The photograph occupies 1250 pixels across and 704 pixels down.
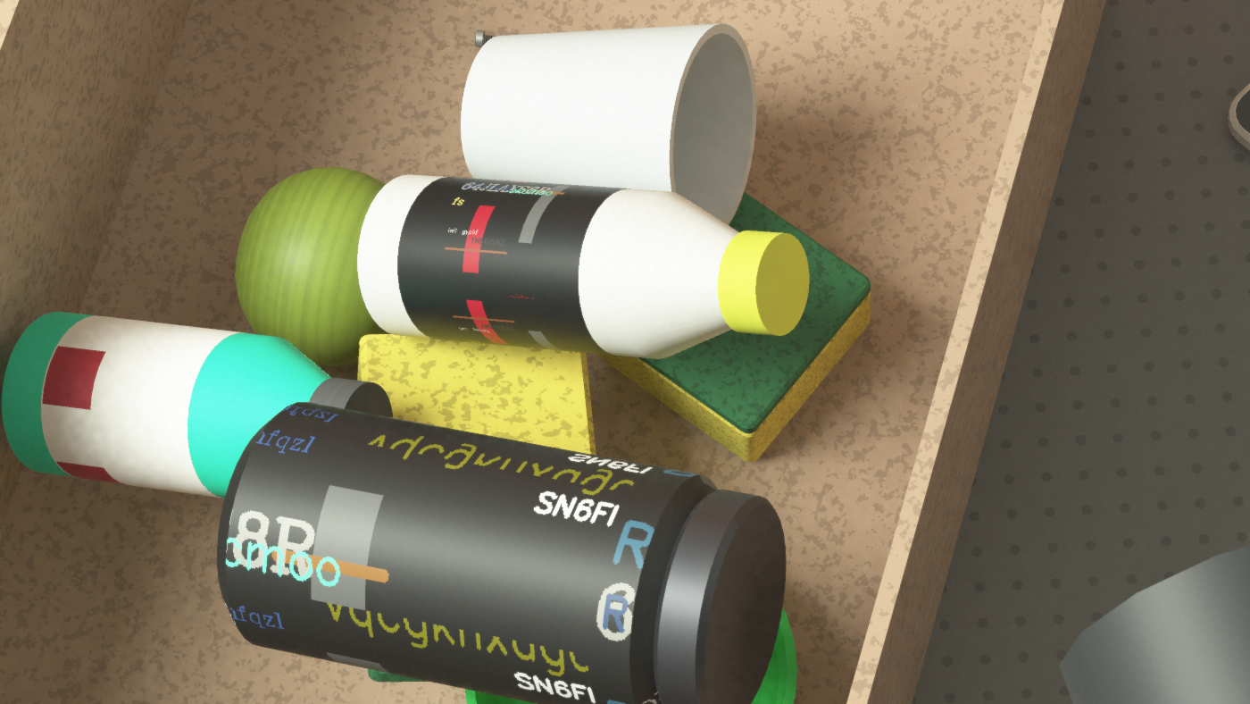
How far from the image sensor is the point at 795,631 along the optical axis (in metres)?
1.366

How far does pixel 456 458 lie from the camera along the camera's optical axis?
1213 mm

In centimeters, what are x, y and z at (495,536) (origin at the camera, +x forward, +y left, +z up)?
(119.4, 3.5, -5.1)

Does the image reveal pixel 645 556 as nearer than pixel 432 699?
Yes

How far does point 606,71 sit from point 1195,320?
21.2 cm

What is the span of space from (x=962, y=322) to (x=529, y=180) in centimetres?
19.4

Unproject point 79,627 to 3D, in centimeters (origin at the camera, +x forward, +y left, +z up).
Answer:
(137.8, 17.2, -8.7)

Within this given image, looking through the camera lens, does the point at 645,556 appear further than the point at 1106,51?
No

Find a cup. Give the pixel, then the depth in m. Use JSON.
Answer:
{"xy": [616, 111], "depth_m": 1.338}

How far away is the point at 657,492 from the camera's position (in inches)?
46.98

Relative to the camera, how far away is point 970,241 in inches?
55.70

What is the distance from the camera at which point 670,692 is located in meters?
1.186

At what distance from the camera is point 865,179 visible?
142.5 cm

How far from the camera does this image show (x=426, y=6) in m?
1.457

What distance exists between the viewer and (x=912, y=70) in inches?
56.67

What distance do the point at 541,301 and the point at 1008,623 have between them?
19.3cm

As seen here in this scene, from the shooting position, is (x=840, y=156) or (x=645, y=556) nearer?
(x=645, y=556)

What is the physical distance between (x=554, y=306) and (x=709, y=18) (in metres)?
0.197
